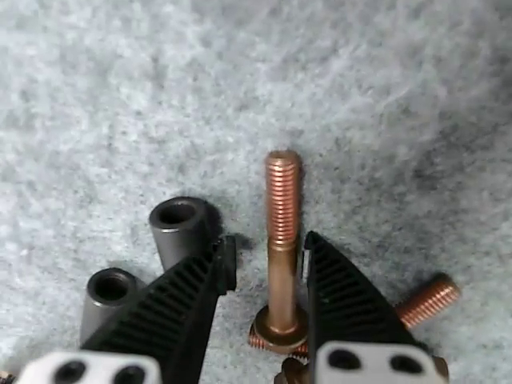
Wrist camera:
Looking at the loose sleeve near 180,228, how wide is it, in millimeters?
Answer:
roughly 23 millimeters
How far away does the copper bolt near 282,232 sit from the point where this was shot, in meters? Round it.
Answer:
Approximately 0.12 meters.
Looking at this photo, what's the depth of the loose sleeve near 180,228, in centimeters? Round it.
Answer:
Approximately 11 centimeters.
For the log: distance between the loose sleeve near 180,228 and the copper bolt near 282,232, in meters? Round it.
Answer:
Estimated: 0.03 meters.
